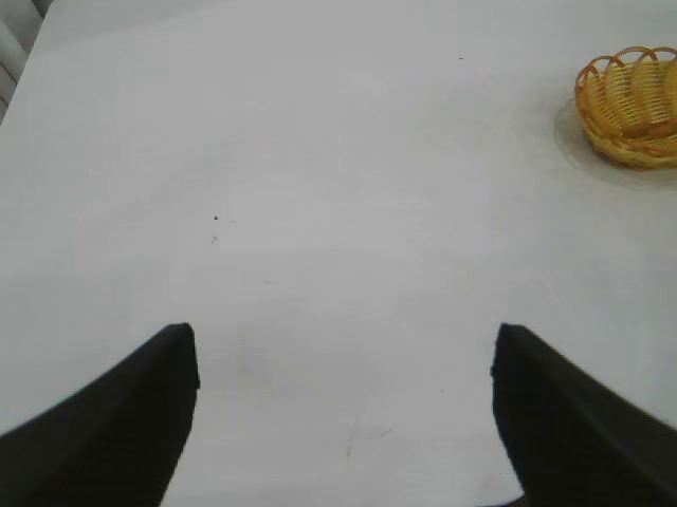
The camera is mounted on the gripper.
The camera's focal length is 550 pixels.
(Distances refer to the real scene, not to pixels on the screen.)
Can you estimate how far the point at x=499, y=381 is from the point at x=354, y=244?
About 28.9 cm
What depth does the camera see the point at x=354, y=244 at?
About 40.5 cm
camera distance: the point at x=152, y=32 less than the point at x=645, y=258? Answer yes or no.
No
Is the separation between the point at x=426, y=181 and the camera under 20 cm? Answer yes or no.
No
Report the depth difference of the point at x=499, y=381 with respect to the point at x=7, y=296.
About -27.0 cm
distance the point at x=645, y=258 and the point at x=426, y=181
About 16.7 cm
